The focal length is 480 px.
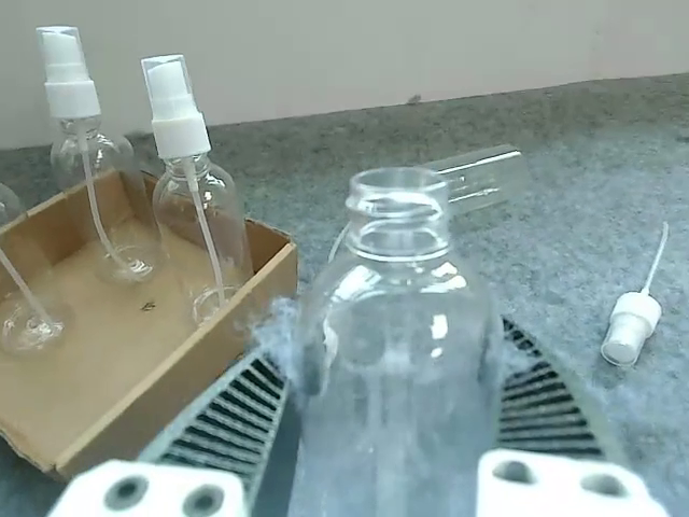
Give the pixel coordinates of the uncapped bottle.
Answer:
(399, 324)

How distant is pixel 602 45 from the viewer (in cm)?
52.2

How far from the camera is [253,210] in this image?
0.39m

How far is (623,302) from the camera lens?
30.5 centimetres

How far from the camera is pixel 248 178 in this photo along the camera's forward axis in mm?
421

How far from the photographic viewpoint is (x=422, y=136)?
482 millimetres

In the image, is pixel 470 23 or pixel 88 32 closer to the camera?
pixel 88 32

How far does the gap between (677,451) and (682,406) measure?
0.03m

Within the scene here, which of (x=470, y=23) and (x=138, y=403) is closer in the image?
(x=138, y=403)

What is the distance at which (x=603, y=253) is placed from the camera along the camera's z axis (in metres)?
0.35

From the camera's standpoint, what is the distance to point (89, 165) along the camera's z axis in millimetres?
259

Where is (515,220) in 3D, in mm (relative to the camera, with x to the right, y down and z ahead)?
(132, -28, 377)

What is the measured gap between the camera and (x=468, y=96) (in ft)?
1.76

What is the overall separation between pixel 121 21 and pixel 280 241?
25.2cm

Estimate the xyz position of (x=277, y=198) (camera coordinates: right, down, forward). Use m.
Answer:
(-0.055, -0.047, 0.397)

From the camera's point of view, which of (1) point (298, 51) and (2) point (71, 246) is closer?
(2) point (71, 246)

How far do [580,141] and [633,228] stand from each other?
141 millimetres

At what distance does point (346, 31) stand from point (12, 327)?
13.79 inches
